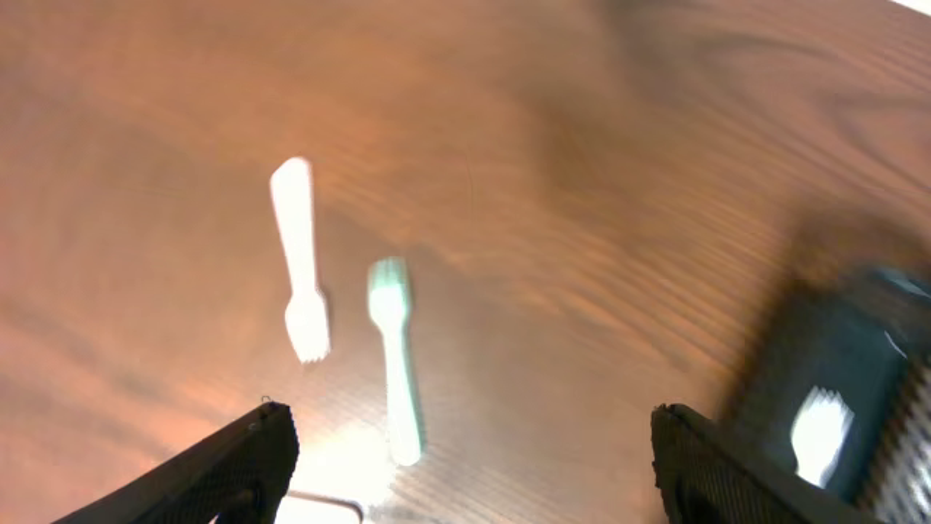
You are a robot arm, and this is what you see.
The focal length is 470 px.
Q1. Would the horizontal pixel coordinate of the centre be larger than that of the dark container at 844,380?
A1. no

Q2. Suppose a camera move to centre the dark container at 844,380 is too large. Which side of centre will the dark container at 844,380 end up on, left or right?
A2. left

